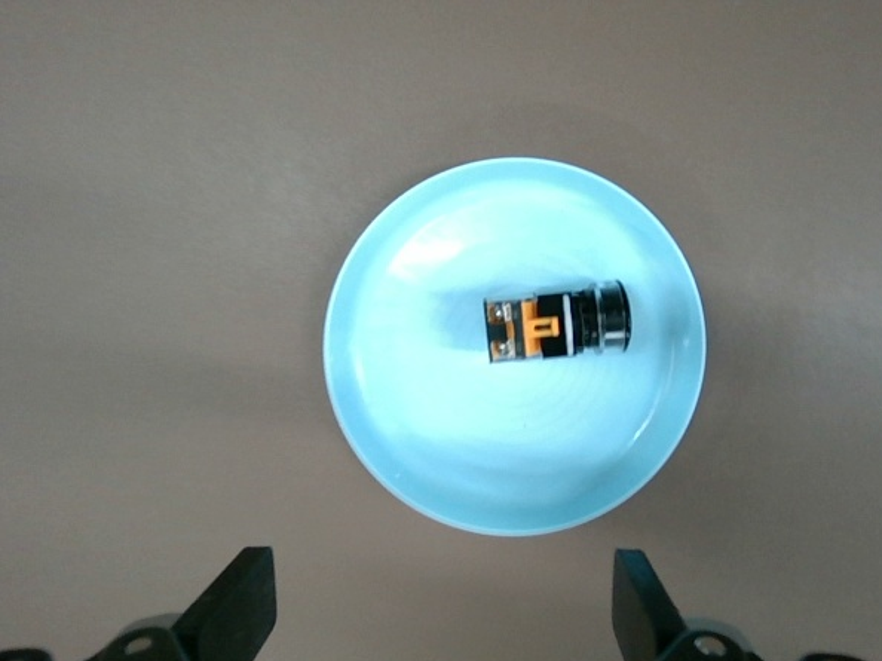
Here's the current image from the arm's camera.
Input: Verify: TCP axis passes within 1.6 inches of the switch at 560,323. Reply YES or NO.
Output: NO
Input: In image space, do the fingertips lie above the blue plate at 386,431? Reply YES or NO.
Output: NO
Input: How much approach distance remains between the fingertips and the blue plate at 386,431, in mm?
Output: approximately 136 millimeters
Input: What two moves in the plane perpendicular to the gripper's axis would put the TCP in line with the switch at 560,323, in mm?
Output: right by 46 millimeters, up by 71 millimeters
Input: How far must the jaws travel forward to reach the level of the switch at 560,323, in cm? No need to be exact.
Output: approximately 10 centimeters
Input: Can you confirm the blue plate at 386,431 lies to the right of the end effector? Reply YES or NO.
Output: NO
